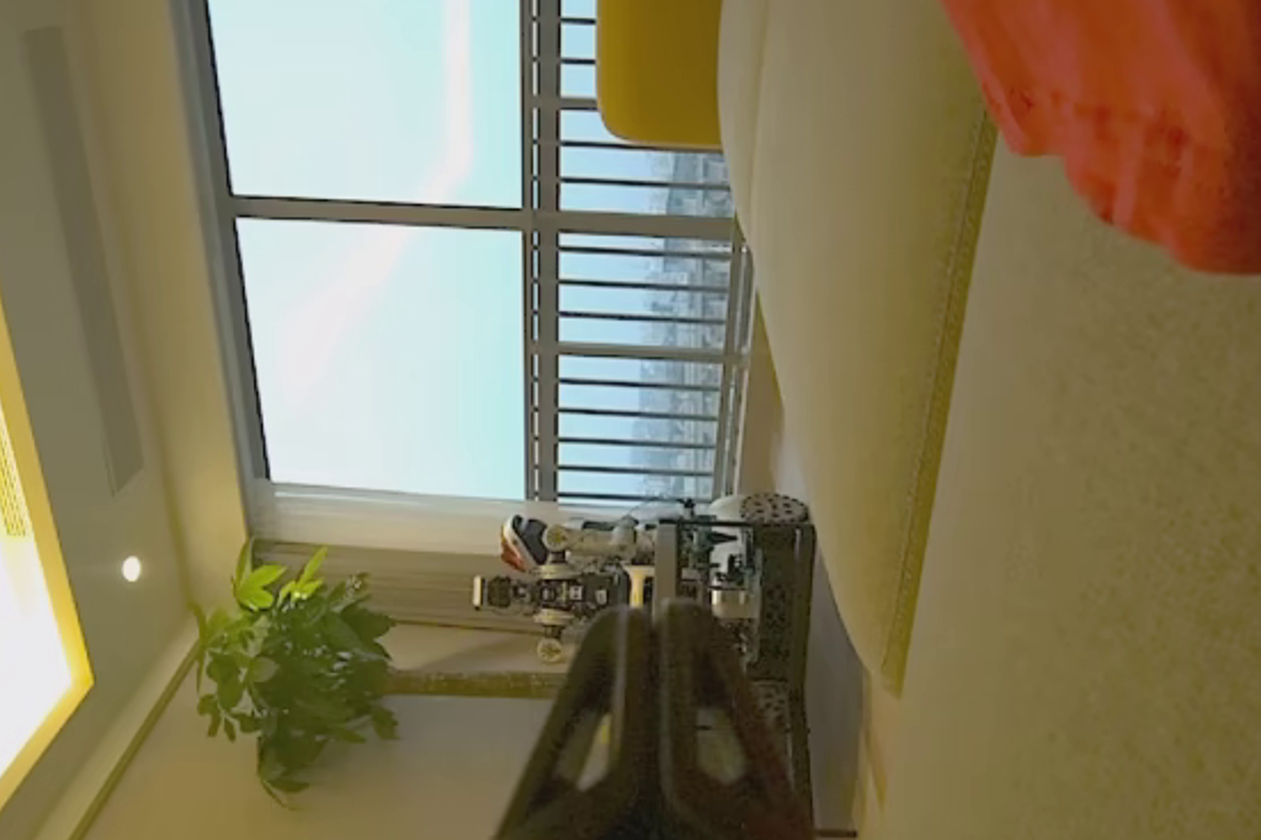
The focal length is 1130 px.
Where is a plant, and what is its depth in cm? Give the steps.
Location: (298, 671)
Endpoints: (290, 579), (302, 787)
Size in the image = √((302 − 290)² + (787 − 579)²) = 208 px
True size ≈ 71.2 cm
Depth = focal length × true size ÷ size in the image = 1130 × 71.2 ÷ 208 = 386.8 cm
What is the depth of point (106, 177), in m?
3.870
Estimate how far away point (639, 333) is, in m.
4.320
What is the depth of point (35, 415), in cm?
349.1
